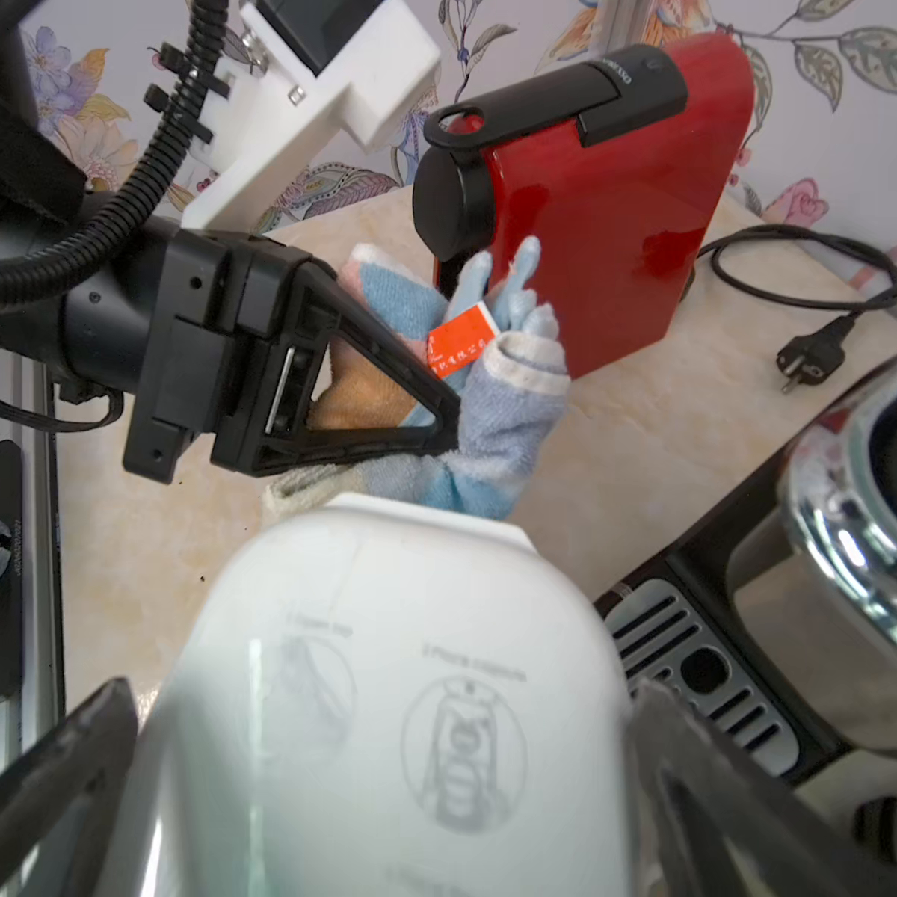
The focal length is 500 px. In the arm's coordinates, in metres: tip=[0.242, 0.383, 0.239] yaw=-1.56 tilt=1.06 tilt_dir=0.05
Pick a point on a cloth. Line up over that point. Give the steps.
Cloth: pixel (512, 387)
Going straight down, the gripper lands at: (386, 716)
Offset right in the picture ≈ 0.037 m
Offset up in the picture ≈ 0.087 m
Picture right, in the arm's axes = (cos(yaw), sin(yaw)) = (cos(-1.56), sin(-1.56)) = (0.011, -1.000)
Picture up, in the arm's axes = (-sin(yaw), cos(yaw)) = (1.000, 0.011)
Move = offset right × picture right + offset up × picture up = 0.037 × (0.011, -1.000) + 0.087 × (1.000, 0.011) = (0.087, -0.036) m
Goal = tip + move = (0.242, 0.383) + (0.087, -0.036) = (0.329, 0.347) m
Length of the move = √(0.087² + (-0.036)²) = 0.094 m
Lined up before moving (within 0.02 m)? 0.094 ≥ 0.02, so no
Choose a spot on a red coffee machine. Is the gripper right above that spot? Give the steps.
Red coffee machine: pixel (587, 157)
Going straight down, the gripper lands at: (386, 716)
Offset right in the picture ≈ 0.105 m
Offset up in the picture ≈ 0.258 m
Picture right, in the arm's axes = (cos(yaw), sin(yaw)) = (cos(-1.56), sin(-1.56)) = (0.011, -1.000)
Picture up, in the arm's axes = (-sin(yaw), cos(yaw)) = (1.000, 0.011)
Move = offset right × picture right + offset up × picture up = 0.105 × (0.011, -1.000) + 0.258 × (1.000, 0.011) = (0.259, -0.102) m
Goal = tip + move = (0.242, 0.383) + (0.259, -0.102) = (0.501, 0.281) m
Length of the move = √(0.259² + (-0.102)²) = 0.278 m
Lined up (within 0.02 m)? 0.278 ≥ 0.02, so no
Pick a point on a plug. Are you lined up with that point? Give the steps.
Plug: pixel (811, 356)
Going straight down, the gripper lands at: (386, 716)
Offset right in the picture ≈ 0.312 m
Offset up in the picture ≈ 0.252 m
Picture right, in the arm's axes = (cos(yaw), sin(yaw)) = (cos(-1.56), sin(-1.56)) = (0.011, -1.000)
Picture up, in the arm's axes = (-sin(yaw), cos(yaw)) = (1.000, 0.011)
Move = offset right × picture right + offset up × picture up = 0.312 × (0.011, -1.000) + 0.252 × (1.000, 0.011) = (0.255, -0.309) m
Goal = tip + move = (0.242, 0.383) + (0.255, -0.309) = (0.497, 0.074) m
Length of the move = √(0.255² + (-0.309)²) = 0.401 m
Lined up (within 0.02 m)? 0.401 ≥ 0.02, so no
